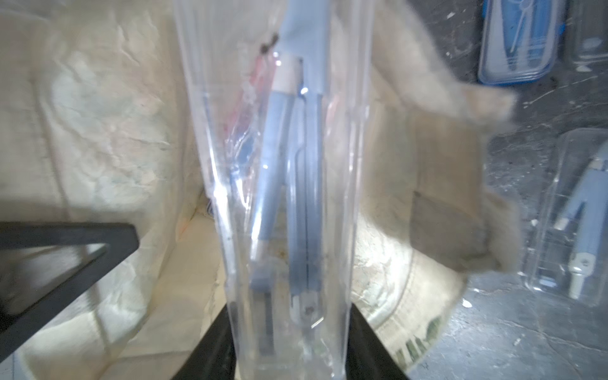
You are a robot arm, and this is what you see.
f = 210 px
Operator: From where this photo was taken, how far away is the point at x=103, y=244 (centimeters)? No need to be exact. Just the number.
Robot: 12
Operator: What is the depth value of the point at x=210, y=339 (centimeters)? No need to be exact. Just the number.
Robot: 7
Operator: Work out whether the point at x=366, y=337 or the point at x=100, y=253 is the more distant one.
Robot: point at x=100, y=253
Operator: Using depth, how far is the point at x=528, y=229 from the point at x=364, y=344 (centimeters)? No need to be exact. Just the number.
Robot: 24
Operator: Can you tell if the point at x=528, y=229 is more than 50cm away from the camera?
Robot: no
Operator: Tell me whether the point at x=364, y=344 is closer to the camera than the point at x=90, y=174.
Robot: yes
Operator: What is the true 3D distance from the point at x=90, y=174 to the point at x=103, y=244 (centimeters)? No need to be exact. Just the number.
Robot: 4
